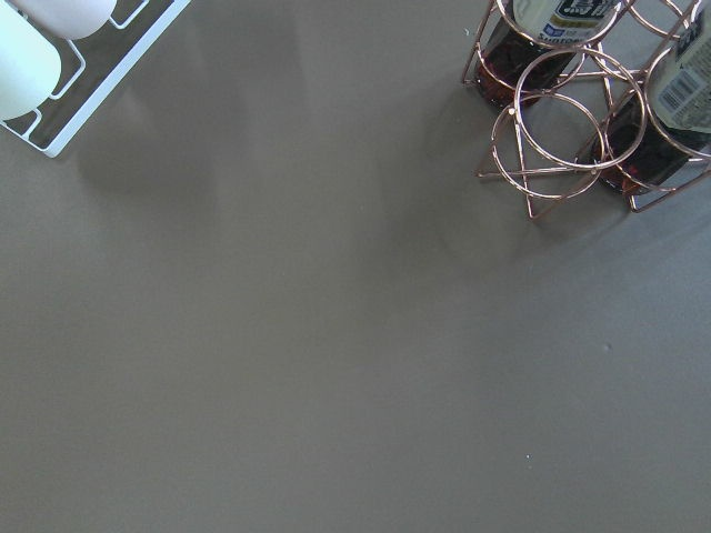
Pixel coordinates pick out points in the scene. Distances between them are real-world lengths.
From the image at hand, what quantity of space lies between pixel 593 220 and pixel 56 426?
0.46 meters

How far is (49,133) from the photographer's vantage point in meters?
0.45

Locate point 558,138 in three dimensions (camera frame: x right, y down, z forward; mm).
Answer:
(177, -115, 452)

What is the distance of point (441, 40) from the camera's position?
47.0cm

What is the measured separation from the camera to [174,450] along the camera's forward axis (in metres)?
0.40

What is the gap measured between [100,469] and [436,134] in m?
0.38

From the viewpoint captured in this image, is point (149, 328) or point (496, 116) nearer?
point (149, 328)

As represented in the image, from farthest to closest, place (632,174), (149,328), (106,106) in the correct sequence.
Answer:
(106,106), (149,328), (632,174)

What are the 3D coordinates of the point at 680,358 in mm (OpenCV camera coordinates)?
(260, 71, 413)

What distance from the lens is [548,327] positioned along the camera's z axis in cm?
41.7

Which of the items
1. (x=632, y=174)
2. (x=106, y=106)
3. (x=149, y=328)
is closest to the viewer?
(x=632, y=174)

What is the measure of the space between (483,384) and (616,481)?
0.399ft

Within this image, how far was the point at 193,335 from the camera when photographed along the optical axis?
413 mm

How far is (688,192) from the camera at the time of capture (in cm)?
44.2

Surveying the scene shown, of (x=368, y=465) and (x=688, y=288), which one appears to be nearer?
(x=368, y=465)

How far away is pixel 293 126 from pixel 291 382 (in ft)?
0.72

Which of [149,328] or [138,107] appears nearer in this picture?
[149,328]

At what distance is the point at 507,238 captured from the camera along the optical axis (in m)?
0.43

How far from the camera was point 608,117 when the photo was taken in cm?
39.0

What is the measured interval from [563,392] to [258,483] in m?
0.25

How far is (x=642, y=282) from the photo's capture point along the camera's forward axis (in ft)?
1.40

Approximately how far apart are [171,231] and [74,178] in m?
0.10

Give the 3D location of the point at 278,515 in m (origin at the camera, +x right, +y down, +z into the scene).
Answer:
(-0.058, 0.185, 0.387)
